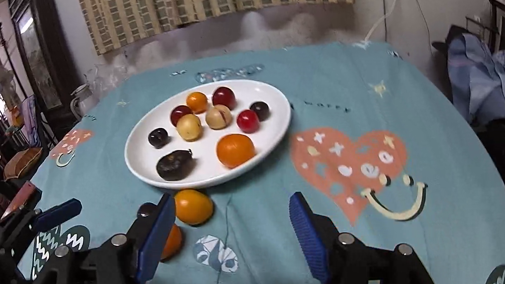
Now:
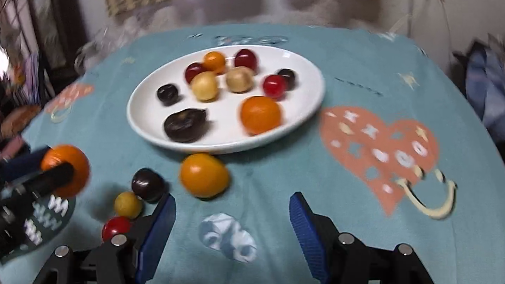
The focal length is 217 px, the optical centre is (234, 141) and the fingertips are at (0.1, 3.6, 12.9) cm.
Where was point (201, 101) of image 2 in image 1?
[187, 141]
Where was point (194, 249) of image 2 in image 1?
[188, 265]
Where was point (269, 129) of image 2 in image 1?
[244, 161]
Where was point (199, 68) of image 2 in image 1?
[183, 111]
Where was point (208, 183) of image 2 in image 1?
[196, 213]
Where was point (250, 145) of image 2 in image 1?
[228, 177]
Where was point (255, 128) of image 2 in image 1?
[231, 162]
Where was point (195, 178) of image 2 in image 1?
[185, 209]
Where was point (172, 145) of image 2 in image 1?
[165, 184]
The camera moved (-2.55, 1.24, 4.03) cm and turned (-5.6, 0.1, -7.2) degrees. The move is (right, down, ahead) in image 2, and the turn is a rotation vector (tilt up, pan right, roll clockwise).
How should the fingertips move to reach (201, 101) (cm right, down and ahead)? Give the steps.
In image 1: (187, 141)
Lens distortion: small
With the camera's turn undone = (187, 141) rotated by (5.6, -0.1, 7.2) degrees = (188, 114)
Parallax in x = 188 − 201 = -13 px
Pixels from centre = 188 − 234 = -46 px
Depth = (focal length × move right − pixels from centre × move ahead) ÷ parallax = (217 × (-2.55) − (-46) × 4.03) ÷ (-13) = (-553.35 − (-185.38)) ÷ (-13) = -367.97 ÷ (-13) = 28.3 cm
Right of the camera = (x − centre x) × depth ÷ focal length = (201 − 234) × 28.3 ÷ 217 = -4.3 cm
Down from the camera = (y − centre y) × depth ÷ focal length = (101 − 141) × 28.3 ÷ 217 = -5.2 cm
From the fingertips = (right, down, depth) − fingertips = (-4.3, -5.2, 28.3) − (0.1, 3.6, 12.9) = (-4.4, -8.8, 15.4) cm
Would closing now pinch that exact spot? no
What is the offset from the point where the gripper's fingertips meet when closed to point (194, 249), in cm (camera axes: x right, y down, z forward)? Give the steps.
In image 1: (188, 265)
Lens distortion: too large to triangulate
Depth ≈ 15.0 cm
Right of the camera ≈ -3.1 cm
Down from the camera ≈ 8.3 cm
From the fingertips = (right, down, depth) − fingertips = (-3.1, 8.3, 15.0) − (0.1, 3.6, 12.9) = (-3.2, 4.7, 2.1) cm
Would closing now pinch that exact spot? no
